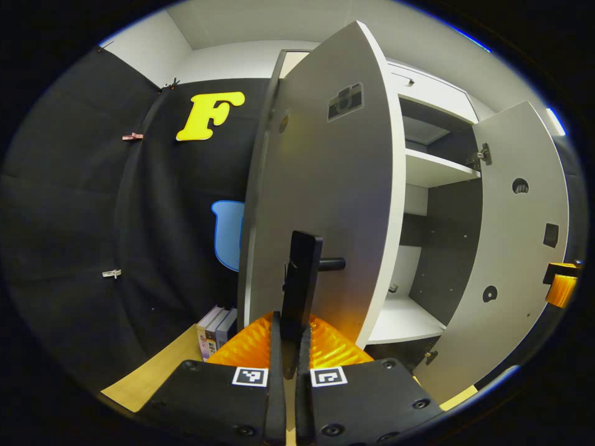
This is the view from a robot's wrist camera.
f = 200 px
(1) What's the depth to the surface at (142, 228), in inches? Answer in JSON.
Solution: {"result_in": 24.8}
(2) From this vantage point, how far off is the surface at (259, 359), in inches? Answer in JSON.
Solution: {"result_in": 3.1}
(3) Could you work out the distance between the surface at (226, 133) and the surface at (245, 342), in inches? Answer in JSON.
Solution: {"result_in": 30.9}
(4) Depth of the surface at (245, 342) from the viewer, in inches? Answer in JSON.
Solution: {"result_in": 3.8}
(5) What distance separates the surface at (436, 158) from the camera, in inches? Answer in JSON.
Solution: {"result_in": 12.6}
